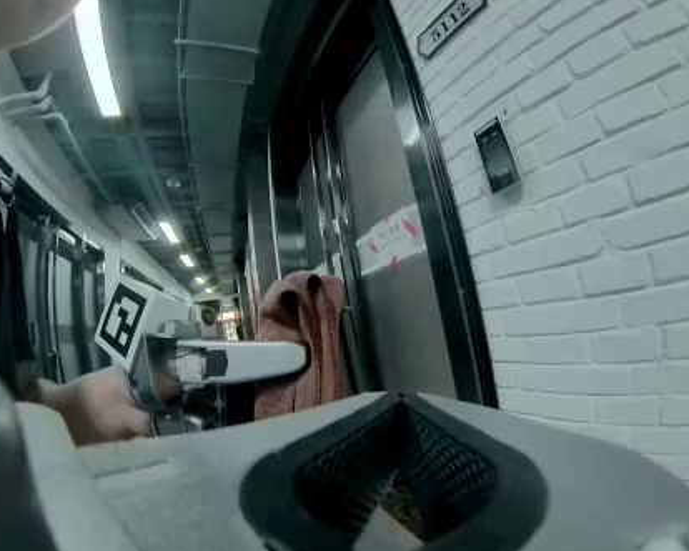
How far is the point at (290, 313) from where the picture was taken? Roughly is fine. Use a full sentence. The z-distance from the camera to the point at (290, 313) is 20 cm.
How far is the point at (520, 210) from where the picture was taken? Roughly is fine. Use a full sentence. The z-distance from the camera to the point at (520, 210) is 41 cm.
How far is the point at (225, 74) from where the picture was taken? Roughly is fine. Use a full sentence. The z-distance from the camera to the point at (225, 74) is 164 cm.
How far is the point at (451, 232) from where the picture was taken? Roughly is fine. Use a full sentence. The z-distance from the camera to the point at (451, 232) is 55 cm.
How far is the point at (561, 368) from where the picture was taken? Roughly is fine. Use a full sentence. The z-distance from the camera to the point at (561, 368) is 36 cm.
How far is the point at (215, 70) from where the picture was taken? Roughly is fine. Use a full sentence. The z-distance from the camera to the point at (215, 70) is 159 cm.
